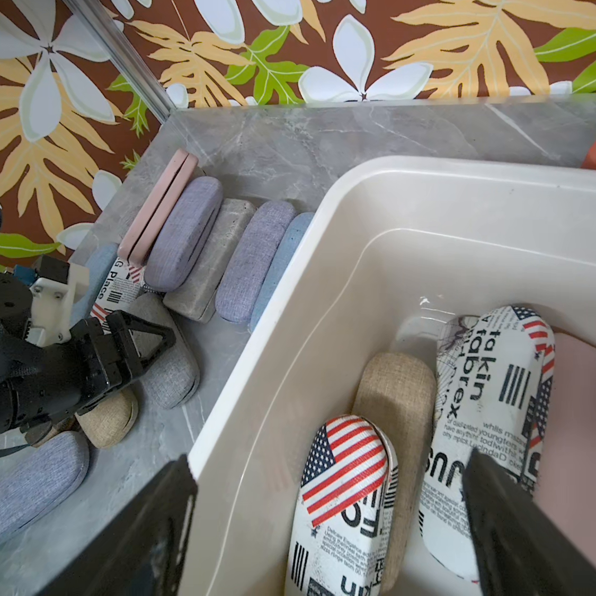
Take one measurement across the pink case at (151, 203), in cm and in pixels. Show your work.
True span ≈ 16.0 cm
Endpoints: (121, 257), (183, 149)
Apparent span = √((183 − 121)² + (257 − 149)²) = 125 px
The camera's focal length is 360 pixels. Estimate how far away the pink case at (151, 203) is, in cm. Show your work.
Depth = focal length × true span / apparent span = 360 × 16.0 / 125 = 46.1 cm
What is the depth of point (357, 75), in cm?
54.8
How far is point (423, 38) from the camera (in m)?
0.462
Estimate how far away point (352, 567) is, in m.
0.220
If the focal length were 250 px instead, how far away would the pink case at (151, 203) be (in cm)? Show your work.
Depth = focal length × true span / apparent span = 250 × 16.0 / 125 = 32.0 cm
